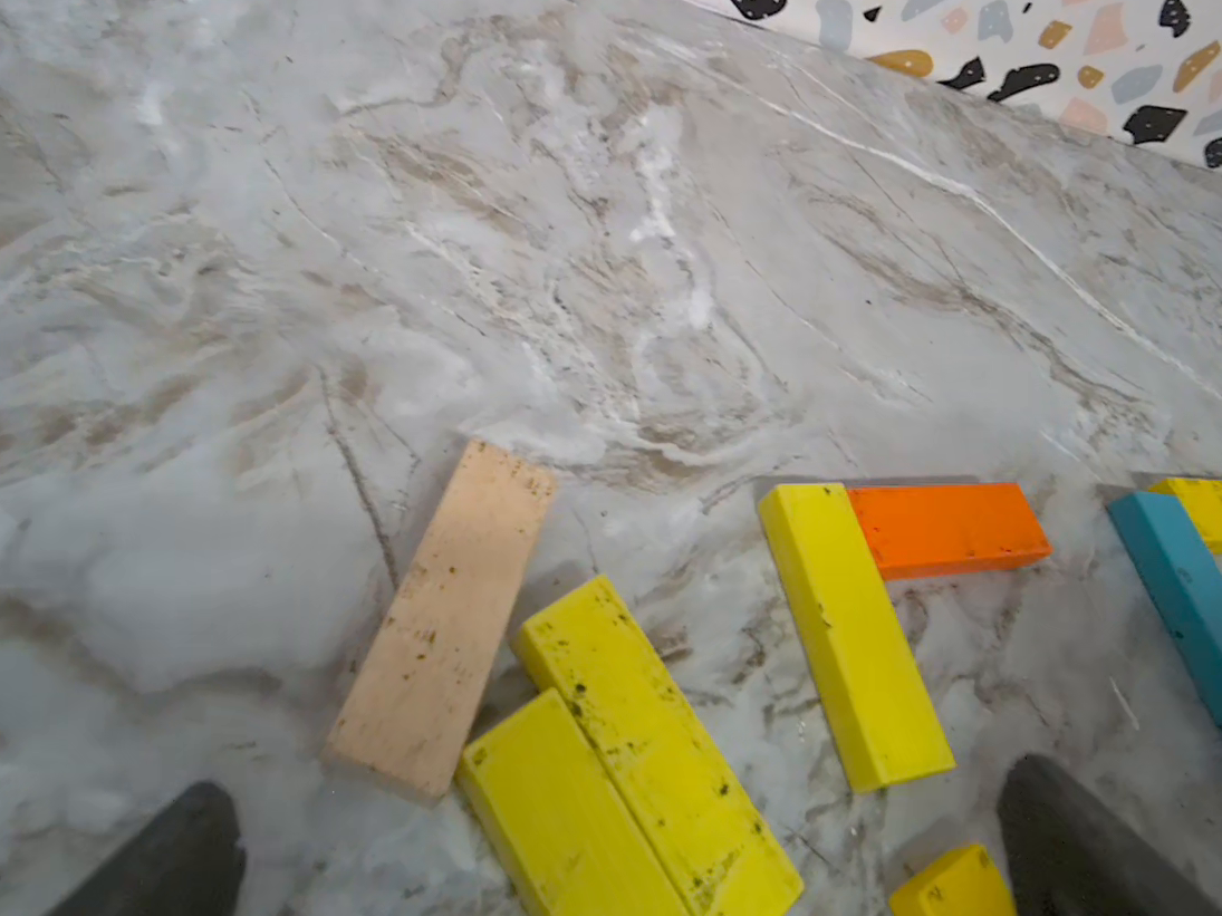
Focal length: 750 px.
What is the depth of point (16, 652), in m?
0.17
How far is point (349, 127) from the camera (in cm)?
29.8
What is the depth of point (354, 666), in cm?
19.3
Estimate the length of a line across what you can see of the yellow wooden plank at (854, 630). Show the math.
Actual span ≈ 3.2 cm
Edges: (805, 647), (896, 617)
Span in pixels = sqrt((896 - 805)^2 + (647 - 617)^2) = 96 px
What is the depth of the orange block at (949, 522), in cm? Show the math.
Actual span ≈ 3.2 cm
Edges: (949, 486), (951, 574)
Span in pixels = sqrt((951 - 949)^2 + (574 - 486)^2) = 88 px
Distance = focal length * actual span / span in pixels = 750 * 3.2 / 88 = 27.3 cm
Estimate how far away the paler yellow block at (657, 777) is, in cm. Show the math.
Actual span ≈ 2.8 cm
Edges: (623, 800), (713, 741)
Span in pixels = sqrt((713 - 623)^2 + (800 - 741)^2) = 108 px
Distance = focal length * actual span / span in pixels = 750 * 2.8 / 108 = 19.4 cm
